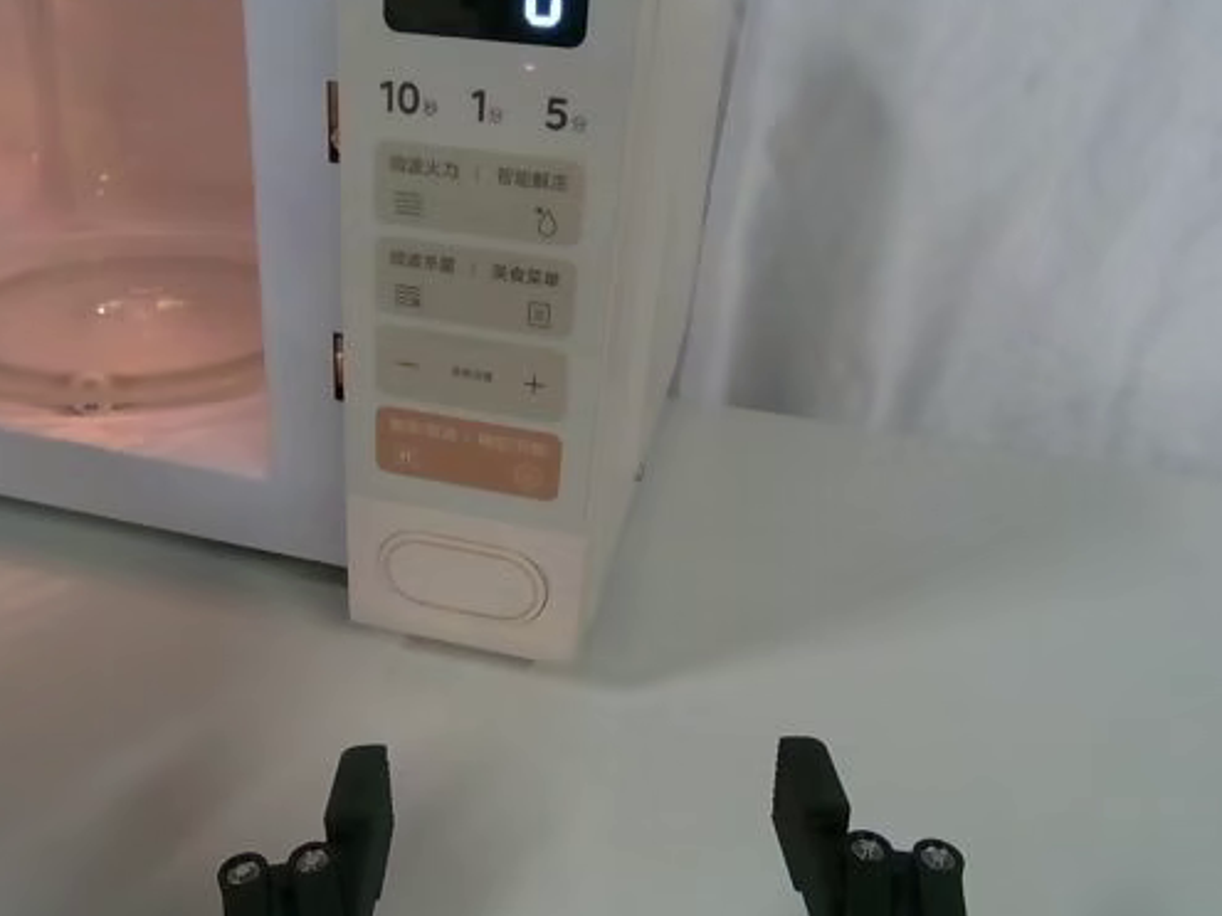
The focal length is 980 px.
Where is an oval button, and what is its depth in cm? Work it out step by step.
Location: (457, 576)
Edges: (381, 560), (545, 593)
Span in pixels = √((545 - 381)² + (593 - 560)²) = 167 px
Real span ≈ 5.6 cm
Distance = focal length × real span / span in pixels = 980 × 5.6 / 167 = 32.9 cm
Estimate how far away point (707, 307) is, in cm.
62.4
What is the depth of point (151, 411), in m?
0.40
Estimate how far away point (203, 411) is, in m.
0.40
